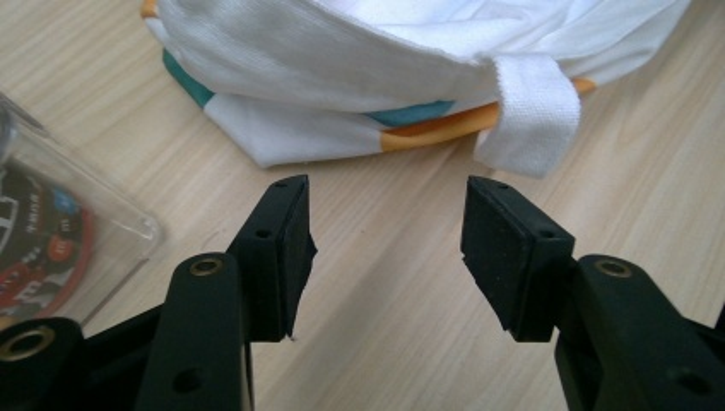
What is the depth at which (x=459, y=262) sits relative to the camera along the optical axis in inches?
5.97

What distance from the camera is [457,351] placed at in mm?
140

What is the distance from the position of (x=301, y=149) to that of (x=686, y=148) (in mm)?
180

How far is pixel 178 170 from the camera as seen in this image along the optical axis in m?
0.160

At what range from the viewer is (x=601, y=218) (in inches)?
6.33

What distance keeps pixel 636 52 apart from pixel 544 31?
0.139ft

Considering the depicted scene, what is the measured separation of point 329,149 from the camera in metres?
0.150

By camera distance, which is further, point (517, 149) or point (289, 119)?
point (289, 119)

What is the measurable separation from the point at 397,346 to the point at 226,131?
11.3cm

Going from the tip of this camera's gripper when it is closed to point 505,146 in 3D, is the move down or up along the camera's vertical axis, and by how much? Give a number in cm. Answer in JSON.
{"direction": "up", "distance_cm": 2.0}

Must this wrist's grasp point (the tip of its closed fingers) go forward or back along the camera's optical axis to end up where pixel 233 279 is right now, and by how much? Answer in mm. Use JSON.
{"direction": "back", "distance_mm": 42}

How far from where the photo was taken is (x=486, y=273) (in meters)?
0.095

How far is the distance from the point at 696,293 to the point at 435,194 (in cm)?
11.4

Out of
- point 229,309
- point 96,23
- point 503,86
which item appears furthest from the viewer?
point 96,23

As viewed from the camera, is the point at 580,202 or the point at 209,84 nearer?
the point at 209,84

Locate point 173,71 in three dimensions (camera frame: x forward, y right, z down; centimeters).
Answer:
(16.7, -8.5, -6.1)

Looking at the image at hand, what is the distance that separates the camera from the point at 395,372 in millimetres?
136

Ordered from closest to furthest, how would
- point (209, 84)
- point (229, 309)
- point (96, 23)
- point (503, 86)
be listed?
point (229, 309) → point (503, 86) → point (209, 84) → point (96, 23)

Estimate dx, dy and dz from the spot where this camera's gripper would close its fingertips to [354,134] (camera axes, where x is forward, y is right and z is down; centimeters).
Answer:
(3.4, -1.3, -3.0)

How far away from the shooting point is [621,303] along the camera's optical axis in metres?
0.062

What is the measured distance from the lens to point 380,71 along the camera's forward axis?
112 mm

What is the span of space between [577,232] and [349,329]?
0.343ft

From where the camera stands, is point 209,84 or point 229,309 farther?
point 209,84

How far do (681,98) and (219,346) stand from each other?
235 millimetres

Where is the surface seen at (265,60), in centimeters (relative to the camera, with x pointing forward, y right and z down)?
(11.3, -2.9, -4.4)

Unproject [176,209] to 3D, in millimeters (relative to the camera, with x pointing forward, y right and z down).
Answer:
(154, -77, 2)

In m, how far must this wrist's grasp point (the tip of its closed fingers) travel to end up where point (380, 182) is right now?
0.052
